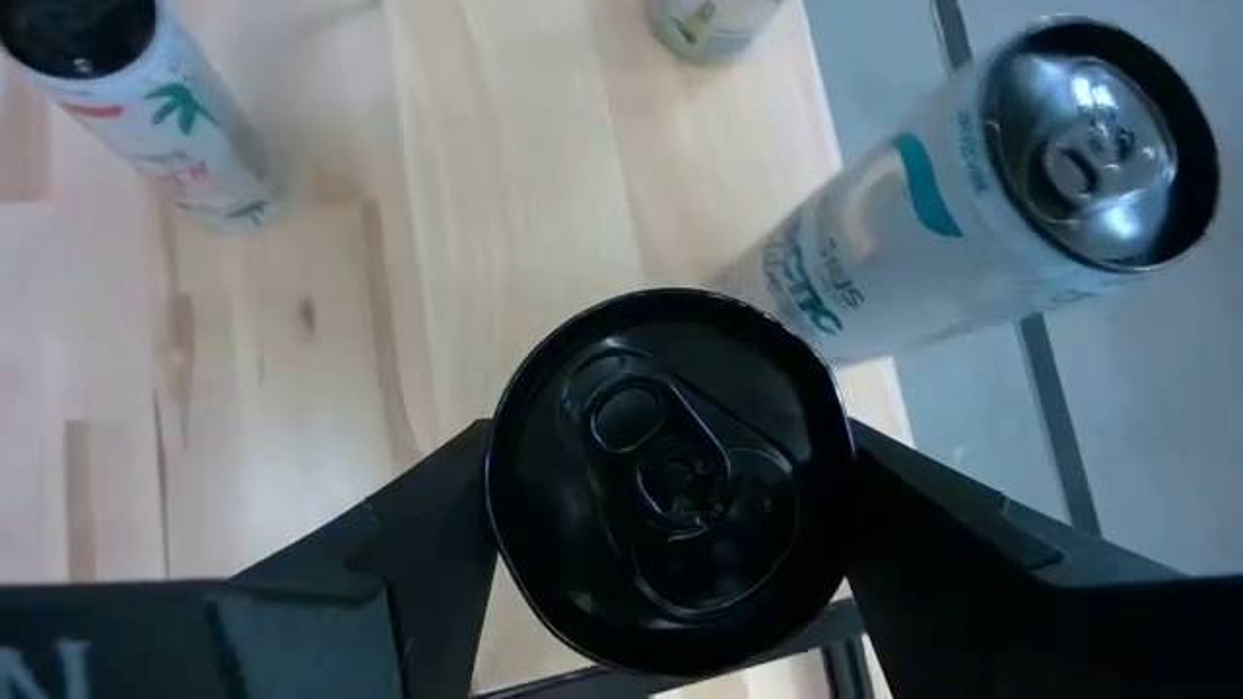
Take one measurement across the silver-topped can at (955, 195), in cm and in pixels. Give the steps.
Real size ≈ 5.1 cm
Endpoints: (910, 118), (1026, 317)
Apparent size = √((1026 - 910)² + (317 - 118)²) = 230 px
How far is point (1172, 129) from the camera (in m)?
0.129
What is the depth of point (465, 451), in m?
0.090
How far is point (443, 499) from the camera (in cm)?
7.5
